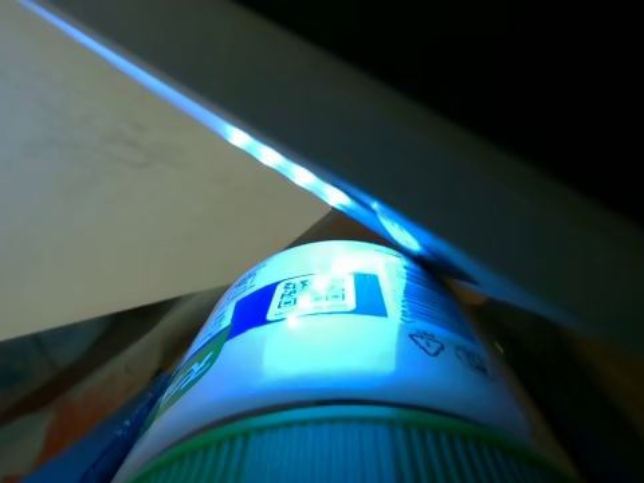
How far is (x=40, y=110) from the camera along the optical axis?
0.552 feet

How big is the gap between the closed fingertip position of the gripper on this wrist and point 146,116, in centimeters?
17.7

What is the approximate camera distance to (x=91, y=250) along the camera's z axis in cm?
29.8

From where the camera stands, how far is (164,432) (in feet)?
0.206

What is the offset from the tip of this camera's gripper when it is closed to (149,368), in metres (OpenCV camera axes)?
(-0.352, 0.224, 0.795)

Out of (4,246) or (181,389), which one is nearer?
(181,389)

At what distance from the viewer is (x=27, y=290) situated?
287mm

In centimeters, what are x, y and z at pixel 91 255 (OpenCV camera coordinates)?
(-16.1, 1.0, 30.5)

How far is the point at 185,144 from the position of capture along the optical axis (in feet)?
0.862

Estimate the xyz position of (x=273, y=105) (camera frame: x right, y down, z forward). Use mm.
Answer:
(-10, -27, 85)

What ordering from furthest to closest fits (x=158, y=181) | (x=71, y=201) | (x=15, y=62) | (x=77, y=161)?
(x=158, y=181) → (x=71, y=201) → (x=77, y=161) → (x=15, y=62)

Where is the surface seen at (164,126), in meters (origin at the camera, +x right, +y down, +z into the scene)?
(-0.084, -0.061, 0.233)

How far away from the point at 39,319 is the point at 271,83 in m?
0.346

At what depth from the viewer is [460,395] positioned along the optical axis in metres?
0.063

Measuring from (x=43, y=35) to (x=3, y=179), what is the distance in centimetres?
7.5

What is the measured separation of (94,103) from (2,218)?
0.077 metres

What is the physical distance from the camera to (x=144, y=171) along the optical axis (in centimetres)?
25.6

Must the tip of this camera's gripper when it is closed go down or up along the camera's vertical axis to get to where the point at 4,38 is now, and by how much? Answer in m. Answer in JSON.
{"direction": "up", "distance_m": 0.097}

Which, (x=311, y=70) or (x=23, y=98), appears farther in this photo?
(x=23, y=98)

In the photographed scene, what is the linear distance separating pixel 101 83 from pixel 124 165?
6.8 cm

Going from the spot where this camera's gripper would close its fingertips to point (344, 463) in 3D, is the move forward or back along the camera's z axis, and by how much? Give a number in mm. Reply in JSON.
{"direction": "back", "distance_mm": 44}

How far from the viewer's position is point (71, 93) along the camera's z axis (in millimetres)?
171

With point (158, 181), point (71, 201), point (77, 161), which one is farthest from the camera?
point (158, 181)

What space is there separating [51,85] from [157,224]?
0.595 feet

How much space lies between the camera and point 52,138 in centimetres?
18.5

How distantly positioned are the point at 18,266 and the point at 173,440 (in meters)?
0.250

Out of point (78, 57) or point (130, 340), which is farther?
point (130, 340)
